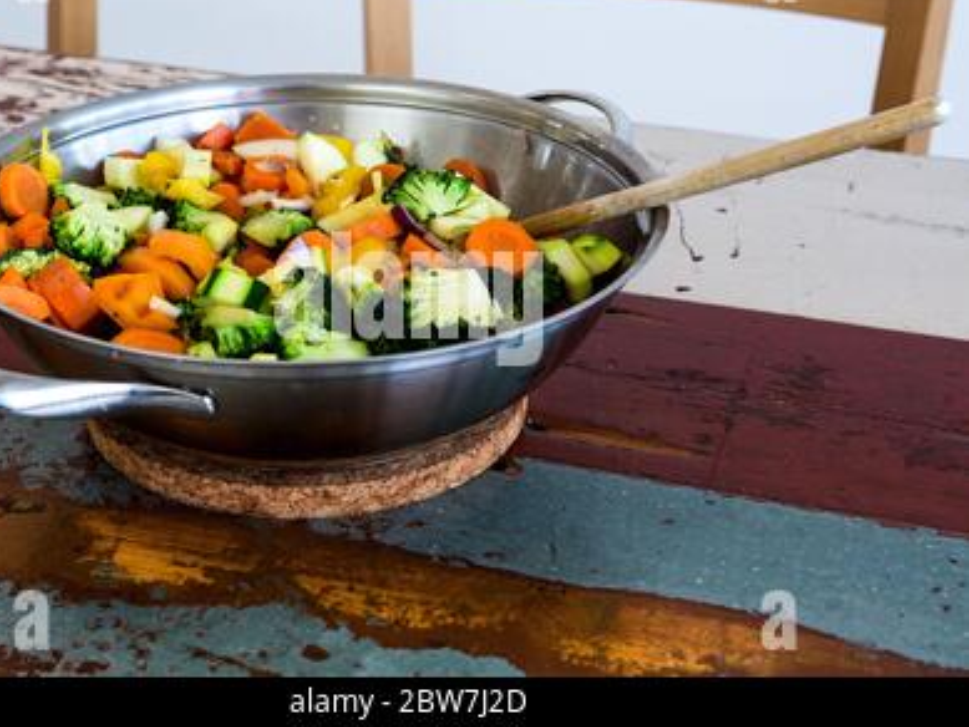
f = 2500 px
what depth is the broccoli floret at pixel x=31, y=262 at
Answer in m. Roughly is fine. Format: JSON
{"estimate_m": 1.15}

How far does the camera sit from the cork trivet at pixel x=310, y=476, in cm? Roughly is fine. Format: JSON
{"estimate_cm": 113}

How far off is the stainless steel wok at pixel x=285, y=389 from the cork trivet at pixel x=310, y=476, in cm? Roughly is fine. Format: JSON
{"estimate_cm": 10}

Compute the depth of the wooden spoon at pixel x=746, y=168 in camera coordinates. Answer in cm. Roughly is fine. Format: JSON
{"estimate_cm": 112}

